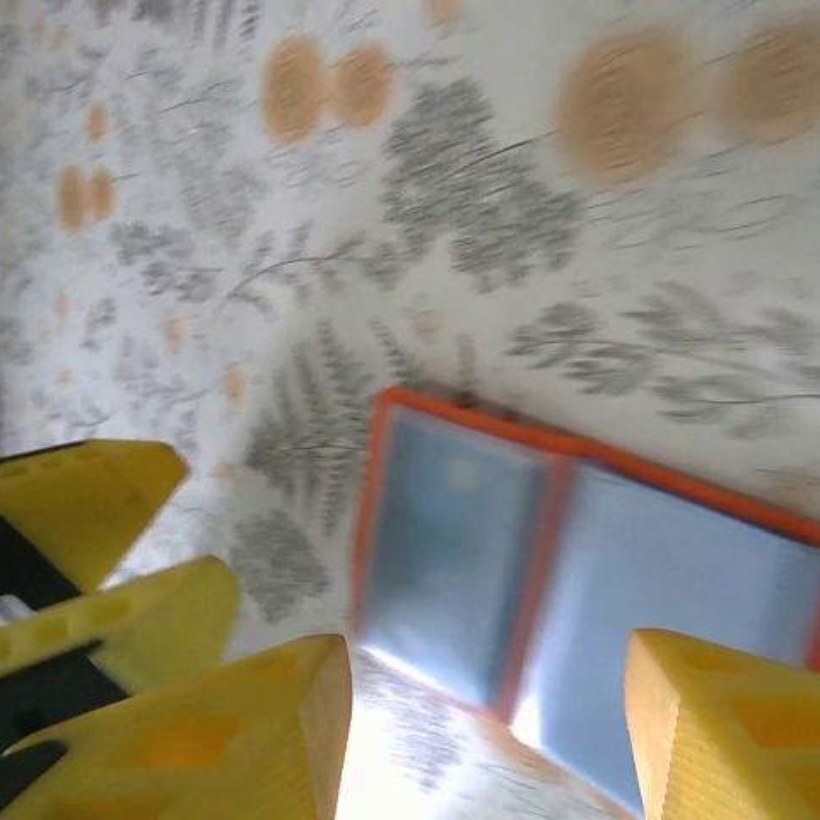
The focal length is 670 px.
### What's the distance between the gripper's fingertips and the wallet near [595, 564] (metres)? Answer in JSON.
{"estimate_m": 0.103}

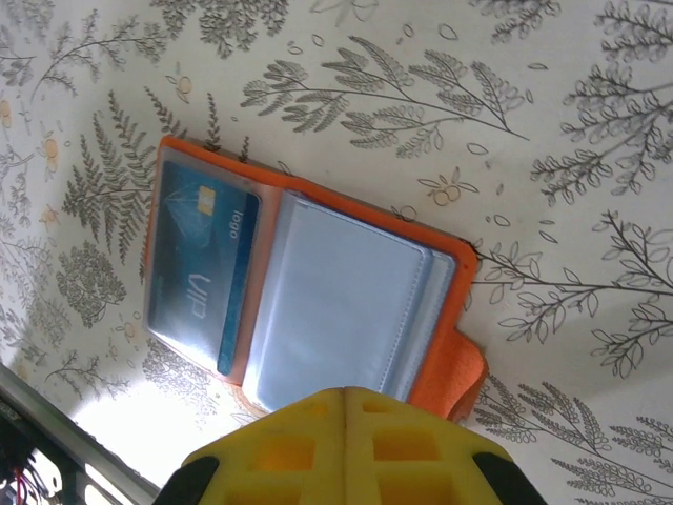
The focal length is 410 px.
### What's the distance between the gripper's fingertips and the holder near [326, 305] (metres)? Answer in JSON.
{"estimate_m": 0.063}

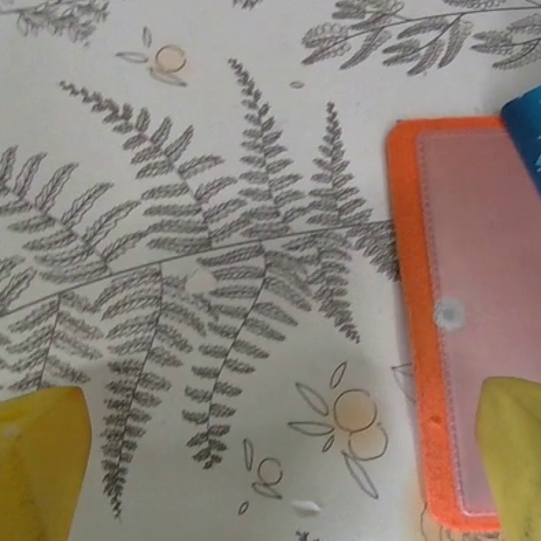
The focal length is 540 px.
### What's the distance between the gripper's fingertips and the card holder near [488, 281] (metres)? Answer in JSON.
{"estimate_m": 0.072}

